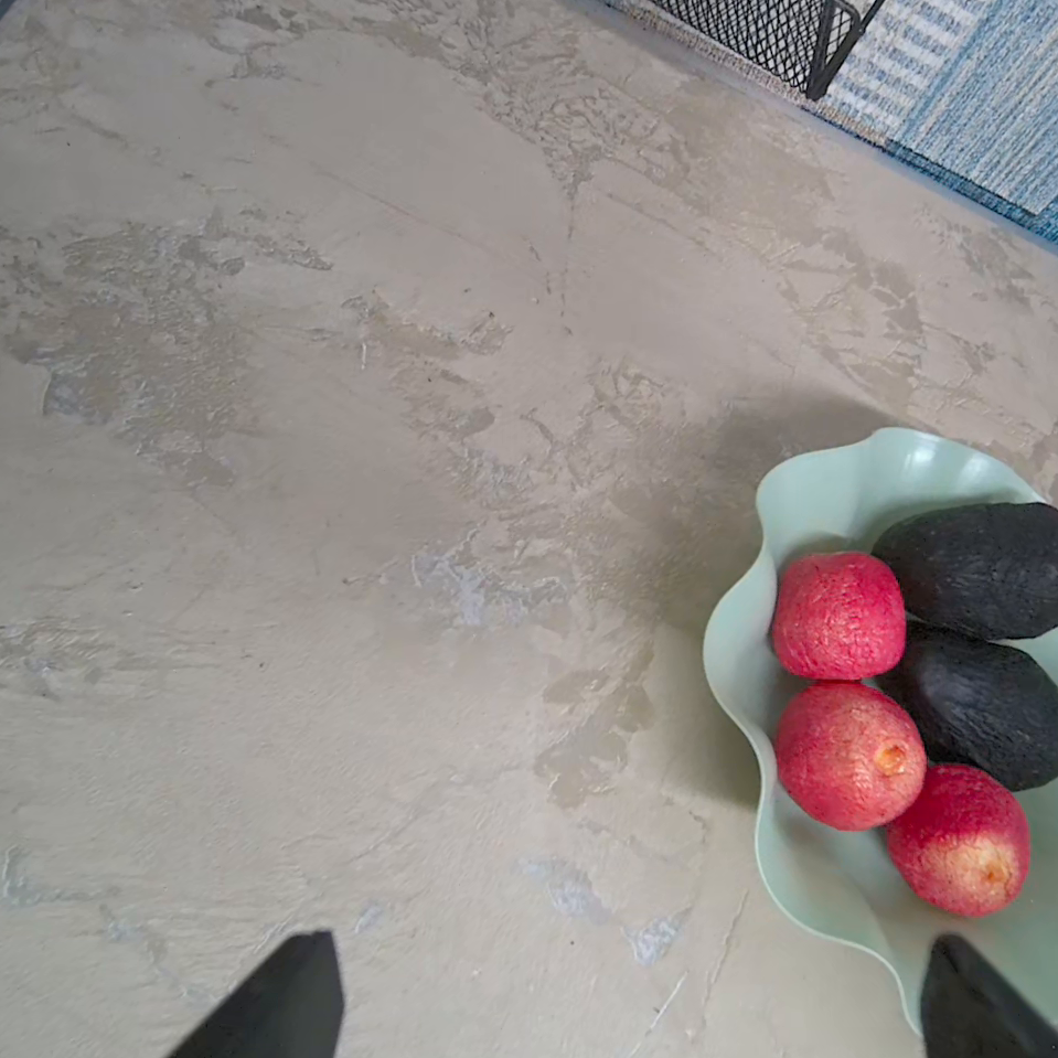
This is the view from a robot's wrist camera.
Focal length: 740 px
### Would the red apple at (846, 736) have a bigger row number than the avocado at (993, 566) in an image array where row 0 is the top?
Yes.

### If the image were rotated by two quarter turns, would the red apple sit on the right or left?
Left.

